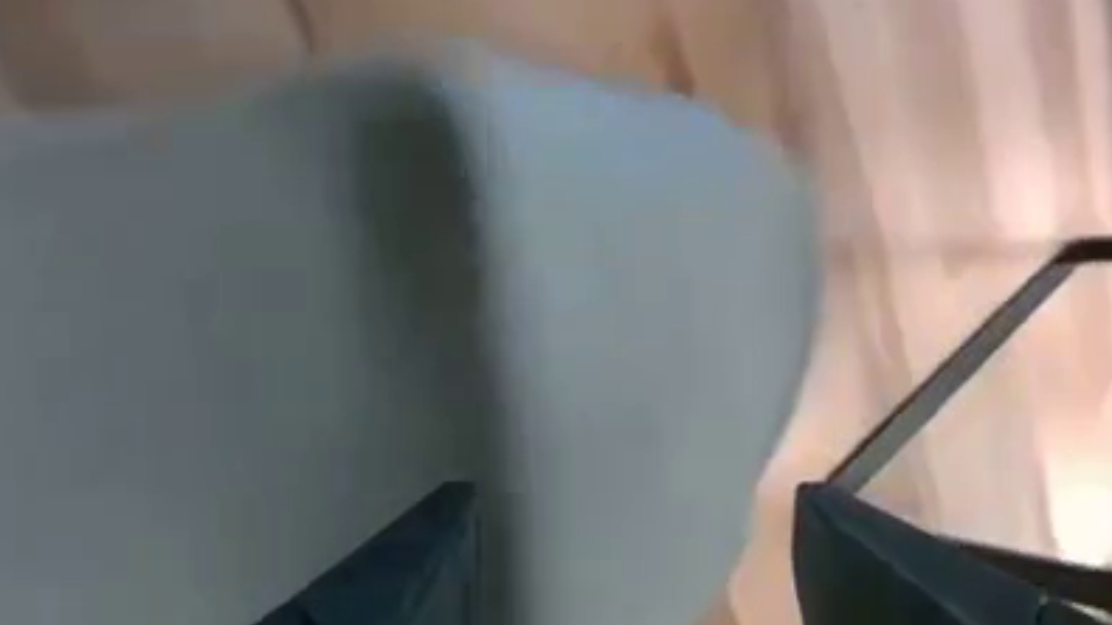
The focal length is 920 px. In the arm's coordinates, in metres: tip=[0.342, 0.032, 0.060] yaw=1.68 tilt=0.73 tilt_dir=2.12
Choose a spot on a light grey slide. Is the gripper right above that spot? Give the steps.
Light grey slide: pixel (99, 353)
Spot straight below the gripper: (406, 448)
Error right in the picture ≈ -0.047 m
Error up in the picture ≈ 0.018 m
Picture right, in the arm's axes = (cos(yaw), sin(yaw)) = (cos(1.68), sin(1.68)) = (-0.109, 0.994)
Picture up, in the arm's axes = (-sin(yaw), cos(yaw)) = (-0.994, -0.109)
Move = error right · picture right + error up · picture up = -0.047 · (-0.109, 0.994) + 0.018 · (-0.994, -0.109) = (-0.013, -0.049) m
Goal = tip + move = (0.342, 0.032) + (-0.013, -0.049) = (0.329, -0.017) m
Length of the move = √((-0.013)² + (-0.049)²) = 0.051 m
Lined up (within 0.02 m)? 0.051 ≥ 0.02, so no
